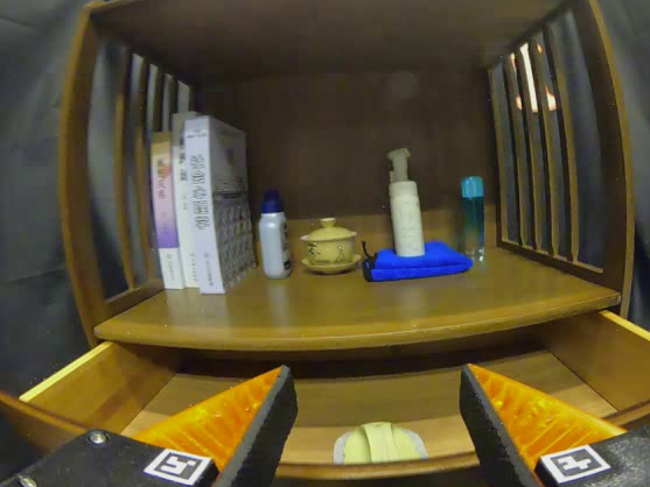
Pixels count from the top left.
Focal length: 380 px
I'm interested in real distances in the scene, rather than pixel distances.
Q1. Report the point-to-point distance between the spot at pixel (510, 152) and the spot at pixel (275, 117). A rough figure will do. Tell me briefly.
A1. ~41cm

Q2. Give me the range from the camera to the spot at pixel (118, 298). A rough figure will do. Tell me briefly.
A2. 38cm.

Q3. Between the spot at pixel (88, 75) and the spot at pixel (301, 167), which is at greater depth? Answer in a sentence.
A3. That would be the spot at pixel (301, 167).

Q4. Depth to the spot at pixel (510, 152), please. A rough figure will do. Answer in a sentence.
A4. I'd estimate 57cm.

Q5. Ranking the spot at pixel (609, 385) and the spot at pixel (275, 117) by distance from the camera, which comes out farther? Answer in a sentence.
A5. The spot at pixel (275, 117) is farther.

Q6. Looking at this photo, what's the depth of the spot at pixel (216, 331)? A rough figure will do. Tell me briefly.
A6. Approximately 34cm.

